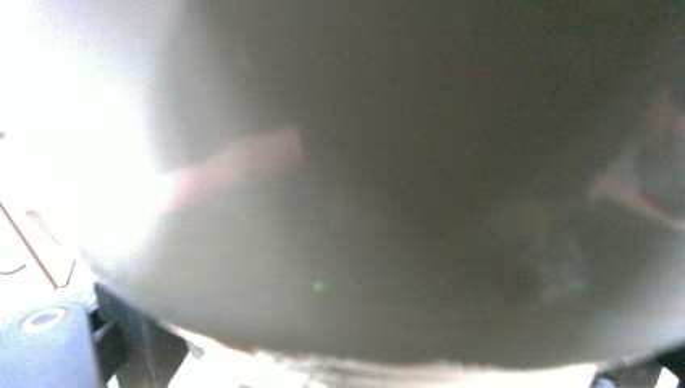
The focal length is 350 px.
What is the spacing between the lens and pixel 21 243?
3.889 ft

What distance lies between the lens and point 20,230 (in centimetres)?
116.6

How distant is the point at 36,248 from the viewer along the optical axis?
1216 millimetres

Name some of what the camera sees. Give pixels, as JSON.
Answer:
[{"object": "jar", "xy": [404, 201]}]
